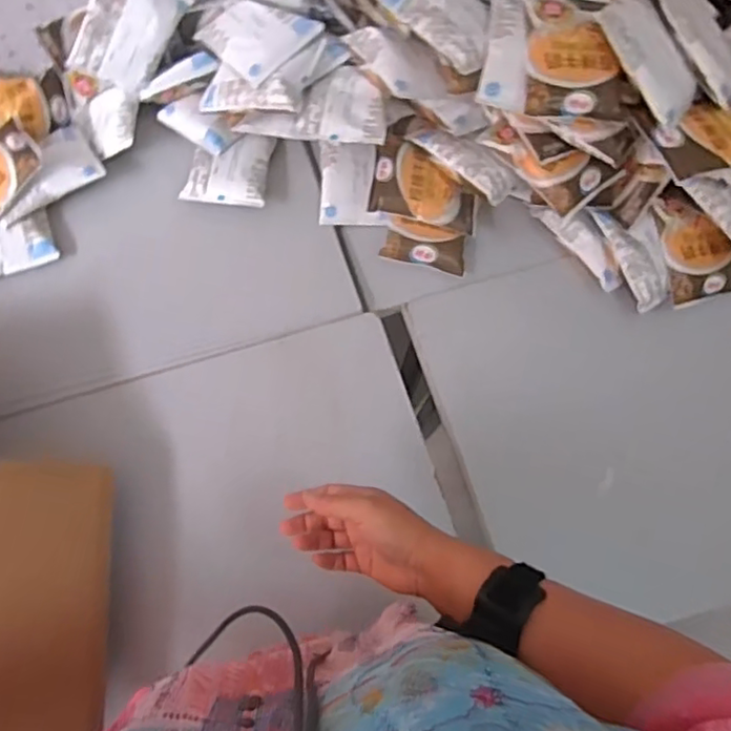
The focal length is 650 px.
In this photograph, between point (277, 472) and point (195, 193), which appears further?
point (195, 193)

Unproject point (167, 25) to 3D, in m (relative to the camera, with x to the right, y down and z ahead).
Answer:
(-0.224, -0.379, 0.726)

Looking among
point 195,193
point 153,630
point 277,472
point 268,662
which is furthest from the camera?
point 195,193

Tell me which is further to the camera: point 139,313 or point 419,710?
point 139,313

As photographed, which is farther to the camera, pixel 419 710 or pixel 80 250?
pixel 80 250

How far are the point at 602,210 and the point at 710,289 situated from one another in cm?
14.5

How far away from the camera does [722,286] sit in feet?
2.49

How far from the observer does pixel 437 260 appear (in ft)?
2.48

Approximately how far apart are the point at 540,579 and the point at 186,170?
0.59 meters

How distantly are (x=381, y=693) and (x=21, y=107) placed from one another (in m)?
0.76

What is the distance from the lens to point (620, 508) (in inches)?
27.78

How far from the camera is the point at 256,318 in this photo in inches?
28.24

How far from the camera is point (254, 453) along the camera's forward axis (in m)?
0.68

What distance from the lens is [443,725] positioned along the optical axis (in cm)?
26.3

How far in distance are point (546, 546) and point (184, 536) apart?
15.03 inches

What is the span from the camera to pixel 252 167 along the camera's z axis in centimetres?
75.3

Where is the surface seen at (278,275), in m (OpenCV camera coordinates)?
(-0.101, -0.101, 0.733)

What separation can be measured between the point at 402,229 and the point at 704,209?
30.9 centimetres

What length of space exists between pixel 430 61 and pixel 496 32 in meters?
0.07

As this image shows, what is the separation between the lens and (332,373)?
710mm

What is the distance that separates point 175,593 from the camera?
61.7cm

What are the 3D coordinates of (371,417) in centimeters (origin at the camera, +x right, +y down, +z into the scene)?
(0.4, 5.7, 70.3)

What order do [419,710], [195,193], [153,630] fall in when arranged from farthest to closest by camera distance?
1. [195,193]
2. [153,630]
3. [419,710]
